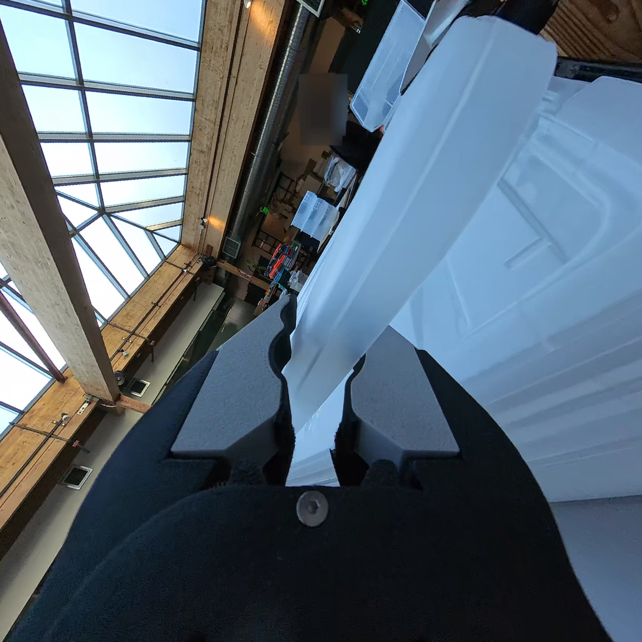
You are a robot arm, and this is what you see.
<question>Find the distance between pixel [67, 243] and the camera. Use inches.</question>
<answer>92</answer>
<question>Find the distance between pixel [557, 114] and the camera. Use inches.</question>
<answer>6</answer>
<question>Find the distance between pixel [214, 32] and the camera. Use inches.</question>
<answer>180</answer>
<question>Find the distance between pixel [513, 435] and the camera. Use inches.</question>
<answer>6</answer>
<question>Find the distance between pixel [421, 373] and the camera. Use inches.</question>
<answer>3</answer>
<question>Order pixel [148, 445] and pixel [299, 586] by distance to the camera: which is closest?</question>
<answer>pixel [299, 586]</answer>
<question>Distance between pixel [557, 114] and pixel [214, 32] please
Use inches.</question>
<answer>268</answer>
